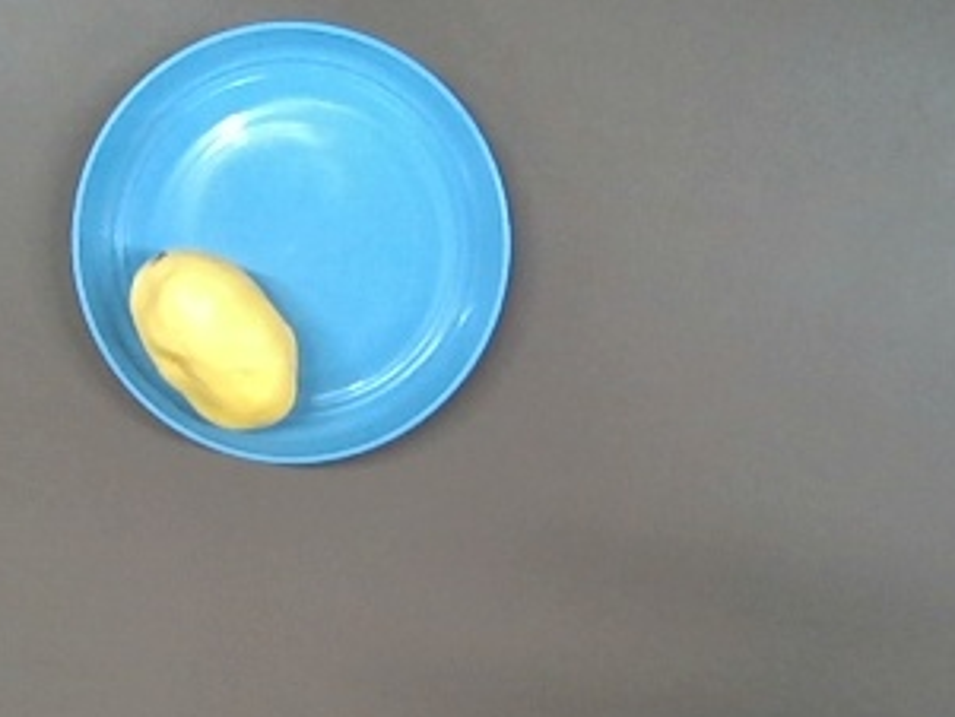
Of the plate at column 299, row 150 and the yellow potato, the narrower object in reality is the yellow potato.
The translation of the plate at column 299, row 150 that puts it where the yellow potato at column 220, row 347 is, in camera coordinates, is 3.3 centimetres to the left, 9.4 centimetres down and 3.9 centimetres back.
